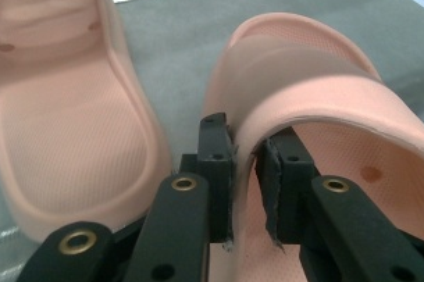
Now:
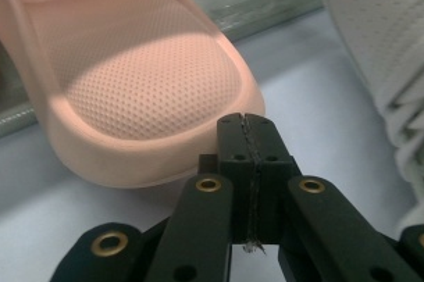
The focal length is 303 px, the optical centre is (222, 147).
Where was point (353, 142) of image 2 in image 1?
out of view
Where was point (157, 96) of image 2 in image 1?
hidden
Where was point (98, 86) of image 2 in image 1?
hidden
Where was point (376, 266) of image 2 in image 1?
on the gripper
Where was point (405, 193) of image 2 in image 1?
out of view
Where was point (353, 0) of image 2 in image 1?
out of view
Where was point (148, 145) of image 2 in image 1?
hidden
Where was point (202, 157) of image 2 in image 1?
on the gripper
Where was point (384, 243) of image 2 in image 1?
on the gripper
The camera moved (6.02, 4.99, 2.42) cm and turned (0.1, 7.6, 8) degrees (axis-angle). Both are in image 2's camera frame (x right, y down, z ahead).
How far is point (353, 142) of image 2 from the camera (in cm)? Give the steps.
In image 1: out of view, so can't triangulate
Depth ≈ 16.2 cm
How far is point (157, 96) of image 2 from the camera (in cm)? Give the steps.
In image 1: hidden, so can't triangulate
Depth ≈ 10.7 cm
